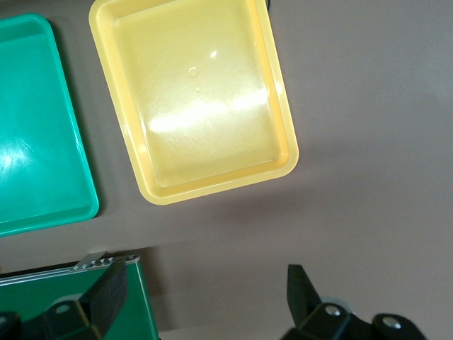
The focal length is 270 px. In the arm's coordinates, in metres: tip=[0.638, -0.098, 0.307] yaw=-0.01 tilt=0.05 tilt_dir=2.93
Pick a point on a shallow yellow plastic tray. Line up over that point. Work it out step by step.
Shallow yellow plastic tray: pixel (191, 66)
Going straight down, the gripper lands at: (227, 188)
Error right in the picture: about -0.058 m
Error up in the picture: about 0.198 m
Picture right, in the arm's axes = (cos(yaw), sin(yaw)) = (cos(-0.01), sin(-0.01)) = (1.000, -0.010)
Picture up, in the arm's axes = (-sin(yaw), cos(yaw)) = (0.010, 1.000)
Move = error right * picture right + error up * picture up = -0.058 * (1.000, -0.010) + 0.198 * (0.010, 1.000) = (-0.056, 0.199) m
New position = tip + move = (0.638, -0.098) + (-0.056, 0.199) = (0.582, 0.101) m
Distance to move = sqrt((-0.056)^2 + 0.199^2) = 0.207 m
Lined up already (within 0.02 m)? 0.207 >= 0.02, so no
